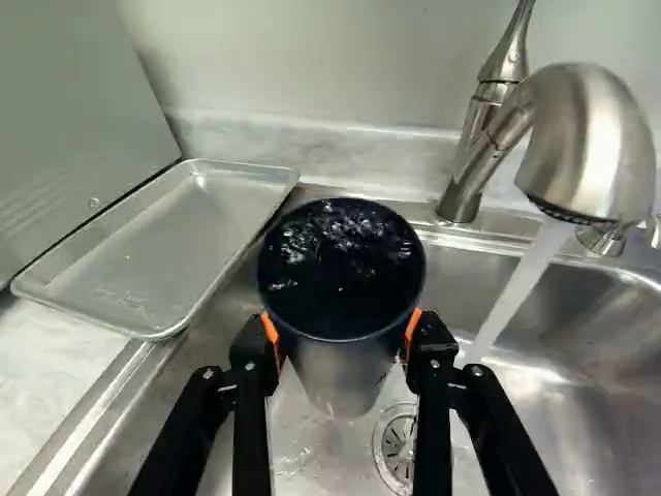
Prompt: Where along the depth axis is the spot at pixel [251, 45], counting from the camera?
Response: Somewhere near 0.363 m.

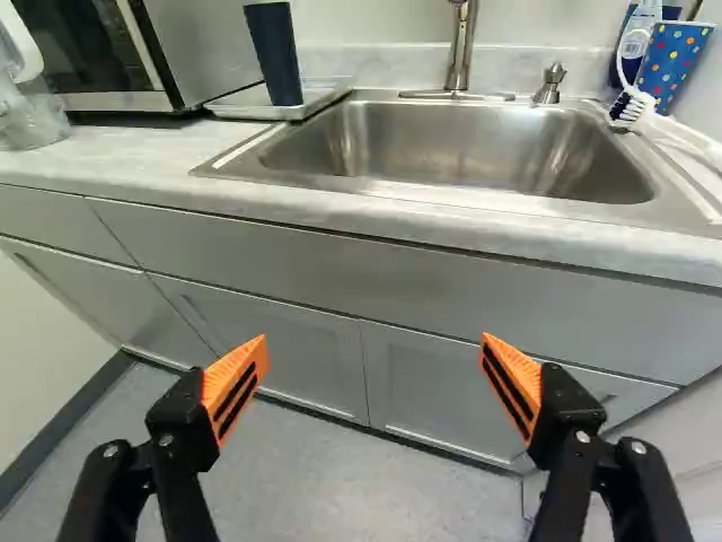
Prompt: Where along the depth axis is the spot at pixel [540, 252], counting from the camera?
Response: Somewhere near 0.265 m.

